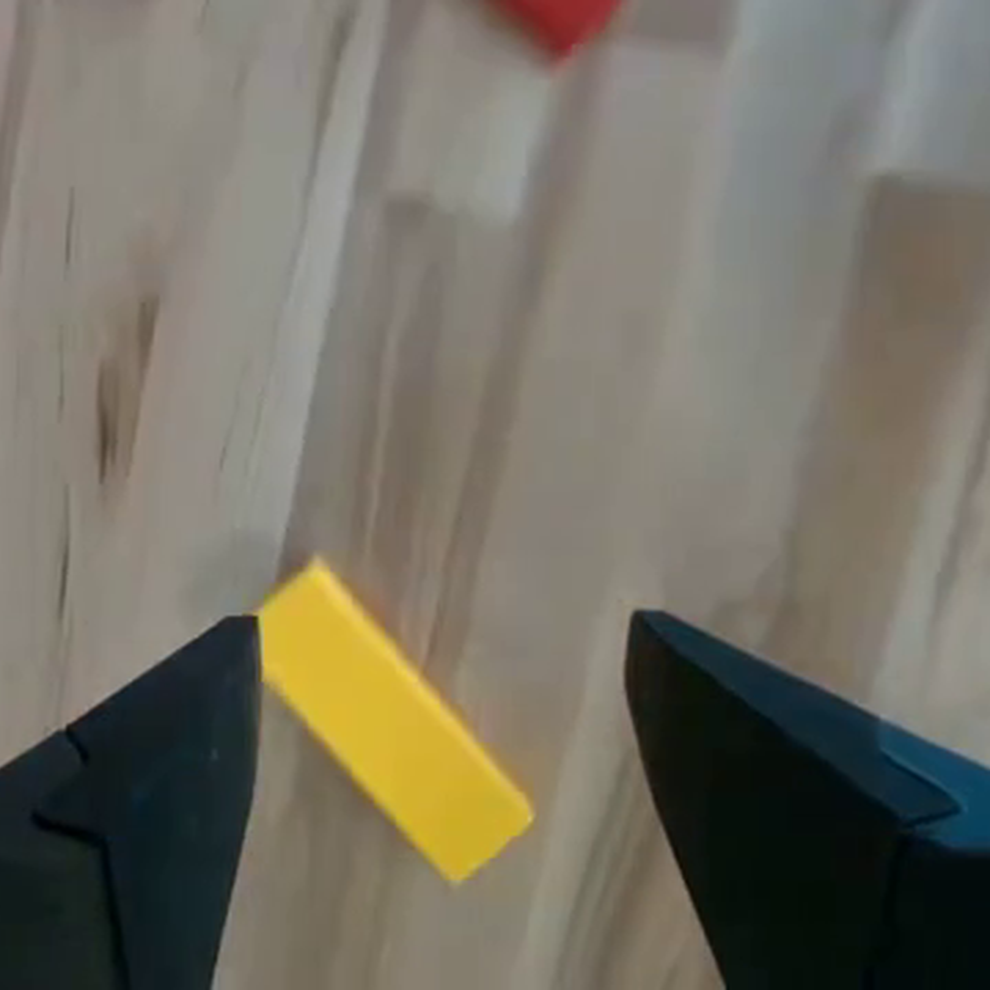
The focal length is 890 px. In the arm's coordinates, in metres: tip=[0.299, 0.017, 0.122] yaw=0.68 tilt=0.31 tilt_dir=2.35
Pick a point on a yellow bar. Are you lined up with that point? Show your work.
Yellow bar: at (394, 721)
Where the gripper would land: (423, 541)
Error right in the image ≈ -0.008 m
Error up in the image ≈ -0.046 m
Image right, in the arm's axes = (cos(yaw), sin(yaw)) = (cos(0.68), sin(0.68)) = (0.778, 0.629)
Image up, in the arm's axes = (-sin(yaw), cos(yaw)) = (-0.629, 0.778)
Move = error right × image right + error up × image up = -0.008 × (0.778, 0.629) + (-0.046) × (-0.629, 0.778) = (0.023, -0.041) m
Goal = tip + move = (0.299, 0.017) + (0.023, -0.041) = (0.322, -0.024) m
Distance to move = √(0.023² + (-0.041)²) = 0.047 m
Lined up (within 0.02 m)? 0.047 ≥ 0.02, so no
